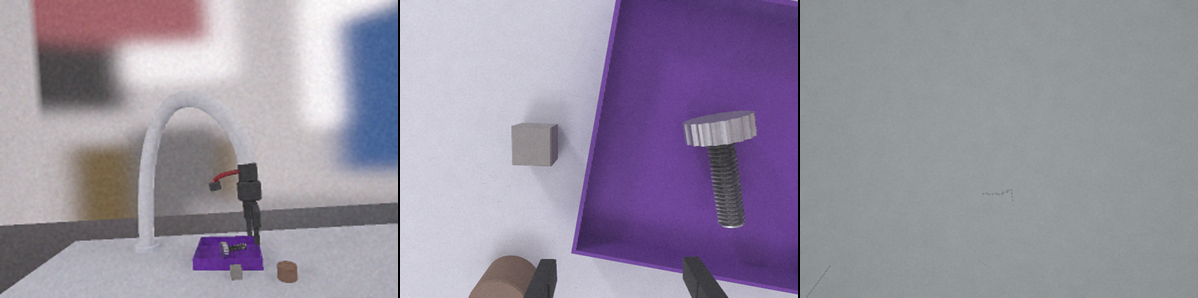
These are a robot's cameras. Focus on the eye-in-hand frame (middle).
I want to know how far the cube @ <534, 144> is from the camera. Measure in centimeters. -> 20 centimeters.
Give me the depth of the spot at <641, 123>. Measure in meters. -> 0.23 meters.
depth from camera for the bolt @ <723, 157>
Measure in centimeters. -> 20 centimeters.
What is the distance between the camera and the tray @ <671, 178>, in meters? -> 0.23 meters.
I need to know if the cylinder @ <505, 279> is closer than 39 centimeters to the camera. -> Yes.
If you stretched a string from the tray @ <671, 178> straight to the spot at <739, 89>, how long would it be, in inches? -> 3 inches.
